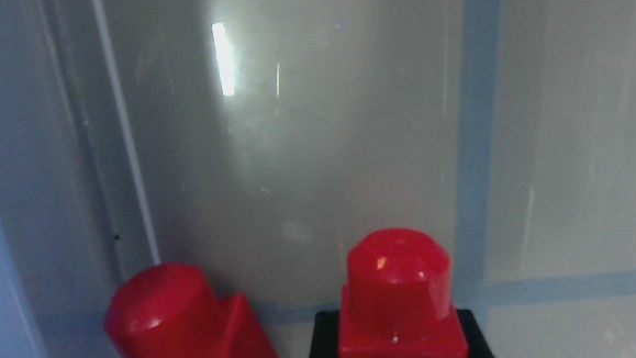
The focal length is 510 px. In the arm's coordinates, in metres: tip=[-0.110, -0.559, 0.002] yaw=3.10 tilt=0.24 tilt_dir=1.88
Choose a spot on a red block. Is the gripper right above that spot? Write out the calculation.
Red block: at (403, 348)
Going straight down, the gripper lands at: (389, 320)
Offset right in the image ≈ -0.003 m
Offset up in the image ≈ 0.026 m, ignoring height (the point only appears below the landing spot because of the viewpoint)
Image right, in the arm's axes = (cos(yaw), sin(yaw)) = (cos(3.10), sin(3.10)) = (-0.999, 0.042)
Image up, in the arm's axes = (-sin(yaw), cos(yaw)) = (-0.042, -0.999)
Move = offset right × image right + offset up × image up = -0.003 × (-0.999, 0.042) + 0.026 × (-0.042, -0.999) = (0.002, -0.026) m
Goal = tip + move = (-0.110, -0.559) + (0.002, -0.026) = (-0.108, -0.585) m
Length of the move = √(0.002² + (-0.026)²) = 0.026 m
Lined up (within 0.02 m)? 0.026 ≥ 0.02, so no
